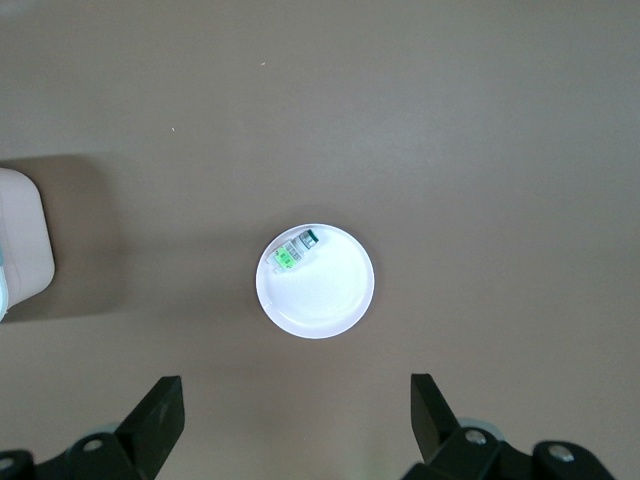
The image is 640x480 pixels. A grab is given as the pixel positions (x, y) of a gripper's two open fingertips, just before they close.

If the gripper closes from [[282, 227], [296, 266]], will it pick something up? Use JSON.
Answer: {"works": true}

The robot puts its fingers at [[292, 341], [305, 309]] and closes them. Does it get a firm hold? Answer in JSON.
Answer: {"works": true}

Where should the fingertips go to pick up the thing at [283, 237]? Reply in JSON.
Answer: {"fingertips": [[252, 248], [305, 269]]}

